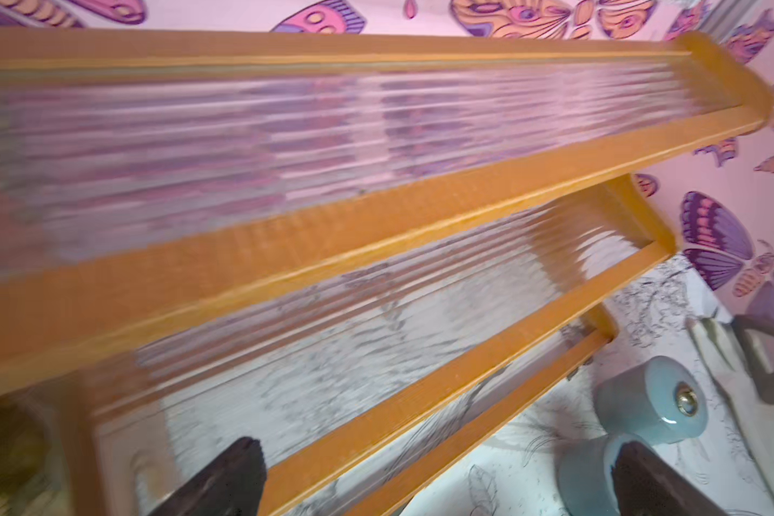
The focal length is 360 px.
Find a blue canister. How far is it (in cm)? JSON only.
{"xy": [651, 404], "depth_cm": 37.4}
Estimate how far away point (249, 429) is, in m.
0.32
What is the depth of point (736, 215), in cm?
65.0
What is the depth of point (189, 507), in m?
0.07
